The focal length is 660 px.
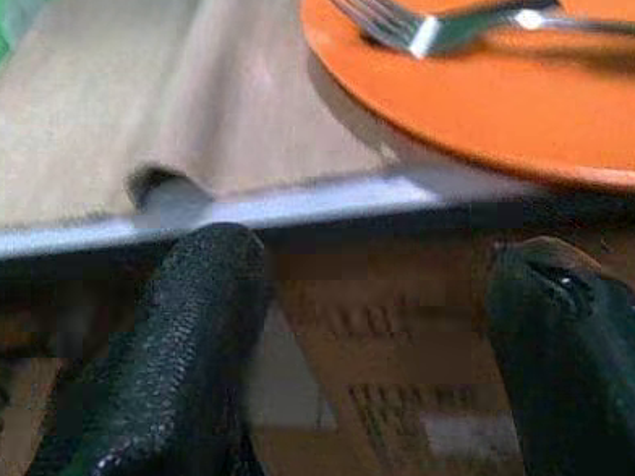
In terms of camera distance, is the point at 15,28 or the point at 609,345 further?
the point at 15,28

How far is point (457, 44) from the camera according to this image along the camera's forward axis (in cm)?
25.0

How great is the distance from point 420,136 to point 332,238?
4.8 centimetres

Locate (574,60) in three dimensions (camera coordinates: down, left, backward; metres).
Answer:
(-0.063, -0.090, -0.230)

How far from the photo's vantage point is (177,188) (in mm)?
249

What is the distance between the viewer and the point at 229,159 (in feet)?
0.815

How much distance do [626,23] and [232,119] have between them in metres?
0.150

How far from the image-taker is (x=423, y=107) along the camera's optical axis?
0.224 meters

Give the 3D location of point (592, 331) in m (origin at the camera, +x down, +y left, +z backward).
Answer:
(0.010, -0.029, -0.071)

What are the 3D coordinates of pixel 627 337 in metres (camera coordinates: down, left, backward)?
(0.010, -0.032, -0.069)

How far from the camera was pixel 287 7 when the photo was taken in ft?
0.976

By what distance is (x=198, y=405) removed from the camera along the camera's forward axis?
0.209ft

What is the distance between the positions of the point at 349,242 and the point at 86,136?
0.127m

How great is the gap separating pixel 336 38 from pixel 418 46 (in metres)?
0.033

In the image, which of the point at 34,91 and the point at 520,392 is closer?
the point at 520,392

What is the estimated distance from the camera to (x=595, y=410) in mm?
68

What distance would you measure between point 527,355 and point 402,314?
430 millimetres

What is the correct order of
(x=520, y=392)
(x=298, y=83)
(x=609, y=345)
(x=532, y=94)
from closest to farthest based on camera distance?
(x=609, y=345)
(x=520, y=392)
(x=532, y=94)
(x=298, y=83)

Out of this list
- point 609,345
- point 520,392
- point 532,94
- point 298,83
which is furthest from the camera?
point 298,83

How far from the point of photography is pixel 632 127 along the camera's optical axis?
7.74 inches

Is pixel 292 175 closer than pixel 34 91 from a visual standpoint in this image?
Yes

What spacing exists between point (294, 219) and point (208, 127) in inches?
2.29

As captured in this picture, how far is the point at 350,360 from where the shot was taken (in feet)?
1.915
